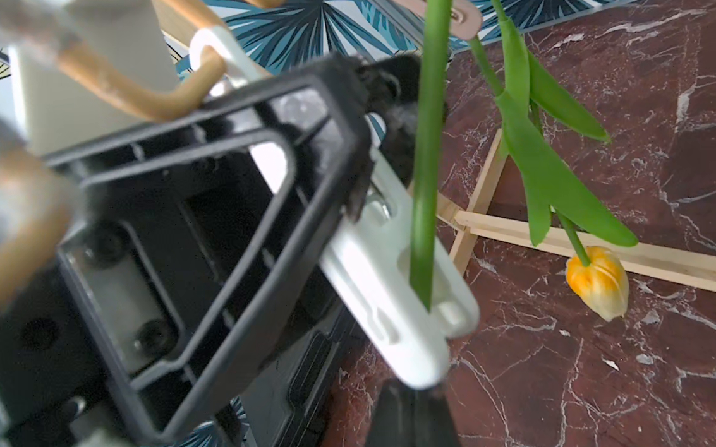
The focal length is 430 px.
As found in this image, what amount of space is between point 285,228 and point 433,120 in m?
0.03

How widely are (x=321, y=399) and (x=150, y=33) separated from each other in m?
0.57

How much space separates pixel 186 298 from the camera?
0.10 metres

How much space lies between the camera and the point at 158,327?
0.10 m

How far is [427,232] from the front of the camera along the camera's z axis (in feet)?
0.28

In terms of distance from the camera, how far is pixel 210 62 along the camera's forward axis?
8.3 centimetres

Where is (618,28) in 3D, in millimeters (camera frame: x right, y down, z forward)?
(335, -232, 484)

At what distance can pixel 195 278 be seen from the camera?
105 mm

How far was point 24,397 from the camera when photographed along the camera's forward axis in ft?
0.34

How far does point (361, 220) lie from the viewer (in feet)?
0.27

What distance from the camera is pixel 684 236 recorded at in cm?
34.2

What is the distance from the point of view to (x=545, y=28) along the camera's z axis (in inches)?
23.84

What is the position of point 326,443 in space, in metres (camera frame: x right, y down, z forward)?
(-0.037, 0.270, 0.630)

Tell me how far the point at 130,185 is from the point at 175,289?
2.3 cm

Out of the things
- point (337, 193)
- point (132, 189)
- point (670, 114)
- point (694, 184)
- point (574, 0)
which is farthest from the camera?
point (574, 0)

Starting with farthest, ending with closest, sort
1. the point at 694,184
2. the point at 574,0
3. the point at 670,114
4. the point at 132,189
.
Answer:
1. the point at 574,0
2. the point at 670,114
3. the point at 694,184
4. the point at 132,189

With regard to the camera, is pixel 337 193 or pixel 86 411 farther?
pixel 86 411

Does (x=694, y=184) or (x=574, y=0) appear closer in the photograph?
(x=694, y=184)

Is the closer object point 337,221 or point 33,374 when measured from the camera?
point 337,221

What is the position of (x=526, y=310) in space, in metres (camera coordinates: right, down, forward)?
(0.179, 0.083, 0.446)

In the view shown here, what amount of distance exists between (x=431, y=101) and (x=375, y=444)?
5.8 cm

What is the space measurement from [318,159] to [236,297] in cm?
3.4
